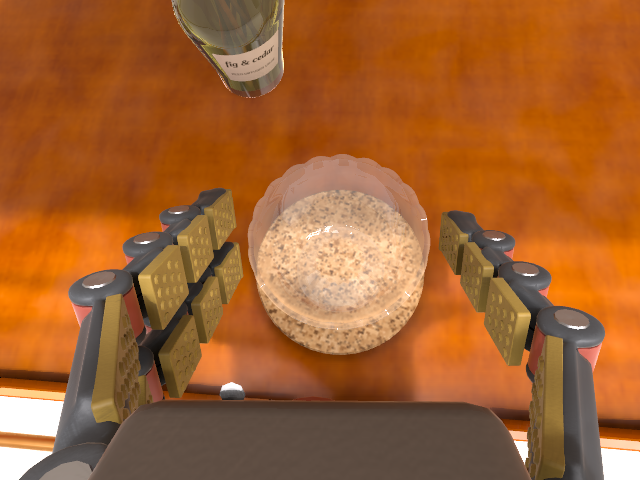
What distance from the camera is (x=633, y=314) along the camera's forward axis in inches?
8.77

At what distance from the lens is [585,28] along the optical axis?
27.7cm

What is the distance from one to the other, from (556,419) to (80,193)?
0.29m

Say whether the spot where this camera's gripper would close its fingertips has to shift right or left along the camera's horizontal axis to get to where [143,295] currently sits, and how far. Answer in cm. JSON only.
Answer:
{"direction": "left", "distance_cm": 5.5}

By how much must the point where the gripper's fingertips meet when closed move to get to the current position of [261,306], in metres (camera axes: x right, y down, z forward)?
(-0.042, 0.037, 0.069)

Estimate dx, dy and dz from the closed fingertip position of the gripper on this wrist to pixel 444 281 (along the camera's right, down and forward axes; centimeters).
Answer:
(6.6, 2.2, 6.6)

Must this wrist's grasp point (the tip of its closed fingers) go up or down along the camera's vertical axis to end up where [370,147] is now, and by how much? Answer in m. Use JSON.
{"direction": "up", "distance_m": 0.064}

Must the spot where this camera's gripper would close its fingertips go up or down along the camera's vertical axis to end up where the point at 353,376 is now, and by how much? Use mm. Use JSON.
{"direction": "down", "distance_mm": 74}

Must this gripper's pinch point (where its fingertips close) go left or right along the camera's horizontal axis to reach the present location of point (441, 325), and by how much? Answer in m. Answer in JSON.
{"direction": "right", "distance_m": 0.062}

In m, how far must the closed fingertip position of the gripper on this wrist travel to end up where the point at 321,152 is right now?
0.11

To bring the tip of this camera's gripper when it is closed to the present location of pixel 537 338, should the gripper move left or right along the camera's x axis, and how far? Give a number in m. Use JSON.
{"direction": "right", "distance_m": 0.049}

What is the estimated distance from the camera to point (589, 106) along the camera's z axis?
26.0cm

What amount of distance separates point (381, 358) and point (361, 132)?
0.476 ft

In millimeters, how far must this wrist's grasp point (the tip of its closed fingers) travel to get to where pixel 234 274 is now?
49

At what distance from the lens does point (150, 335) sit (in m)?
0.13

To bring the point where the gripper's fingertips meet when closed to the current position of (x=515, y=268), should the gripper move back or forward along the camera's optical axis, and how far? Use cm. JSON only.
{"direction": "back", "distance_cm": 4.5}

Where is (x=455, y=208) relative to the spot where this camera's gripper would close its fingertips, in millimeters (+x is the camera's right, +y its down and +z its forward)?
(77, -22, 78)

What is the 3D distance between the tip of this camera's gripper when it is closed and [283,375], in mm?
98

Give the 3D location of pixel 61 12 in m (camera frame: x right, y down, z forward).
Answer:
(-0.204, -0.180, 0.314)

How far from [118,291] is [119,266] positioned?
17.0cm
